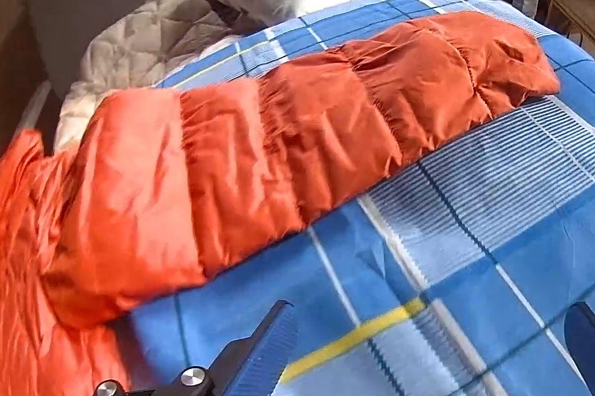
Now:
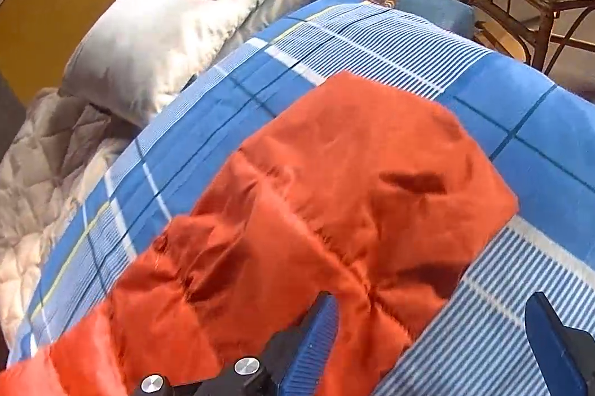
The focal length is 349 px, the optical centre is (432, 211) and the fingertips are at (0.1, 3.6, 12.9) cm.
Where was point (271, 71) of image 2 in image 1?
[418, 6]
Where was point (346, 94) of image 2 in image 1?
[476, 14]
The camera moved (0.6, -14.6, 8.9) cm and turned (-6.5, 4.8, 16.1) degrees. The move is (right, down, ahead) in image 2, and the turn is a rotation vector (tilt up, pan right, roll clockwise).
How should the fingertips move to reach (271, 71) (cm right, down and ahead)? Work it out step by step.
In image 1: (418, 6)
Lens distortion: too large to triangulate
Depth by eye ≈ 21.9 cm
Right of the camera ≈ -11.7 cm
Down from the camera ≈ -10.2 cm
From the fingertips = (right, down, depth) − fingertips = (-11.7, -10.2, 21.9) − (0.1, 3.6, 12.9) = (-11.8, -13.8, 9.0) cm
Between the fingers? no
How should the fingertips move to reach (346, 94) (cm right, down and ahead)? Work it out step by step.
In image 1: (476, 14)
Lens distortion: too large to triangulate
Depth by eye ≈ 16.0 cm
Right of the camera ≈ -4.2 cm
Down from the camera ≈ -5.7 cm
From the fingertips = (right, down, depth) − fingertips = (-4.2, -5.7, 16.0) − (0.1, 3.6, 12.9) = (-4.3, -9.3, 3.1) cm
Between the fingers? no
